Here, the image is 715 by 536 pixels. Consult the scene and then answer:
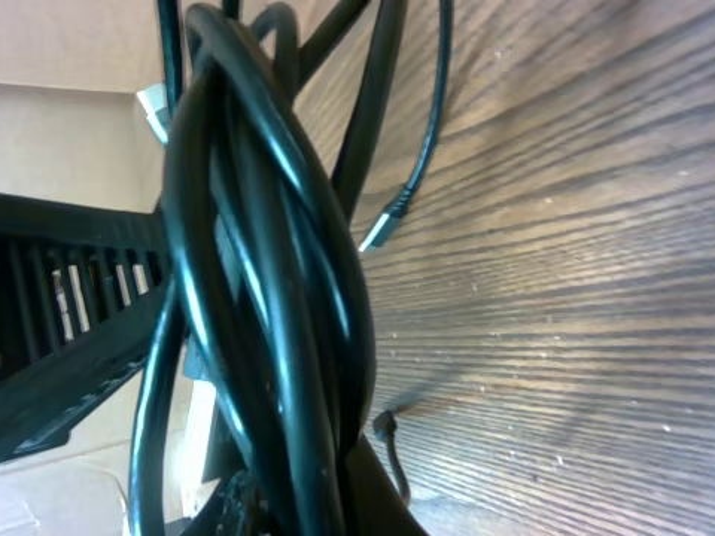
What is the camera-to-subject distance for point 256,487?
6.5 centimetres

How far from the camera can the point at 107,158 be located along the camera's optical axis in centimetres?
85.3

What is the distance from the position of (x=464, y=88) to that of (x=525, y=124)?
33 mm

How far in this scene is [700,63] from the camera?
12.8cm

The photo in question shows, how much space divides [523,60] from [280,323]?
0.485 ft

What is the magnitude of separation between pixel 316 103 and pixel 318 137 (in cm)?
2.0

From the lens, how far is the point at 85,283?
126mm

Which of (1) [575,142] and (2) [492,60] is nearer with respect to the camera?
(1) [575,142]

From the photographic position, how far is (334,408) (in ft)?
0.237

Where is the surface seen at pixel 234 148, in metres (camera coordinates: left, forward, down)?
(0.019, 0.072, -0.018)

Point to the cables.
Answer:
[276,283]

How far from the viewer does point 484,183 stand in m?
0.191

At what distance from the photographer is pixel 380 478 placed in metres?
0.069

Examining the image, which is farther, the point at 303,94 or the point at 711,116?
the point at 303,94

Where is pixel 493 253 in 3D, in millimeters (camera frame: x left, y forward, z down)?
(-53, 192, -6)

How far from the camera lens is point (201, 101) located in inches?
2.90

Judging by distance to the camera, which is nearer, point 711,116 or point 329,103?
point 711,116

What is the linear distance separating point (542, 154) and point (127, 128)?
35.17 inches
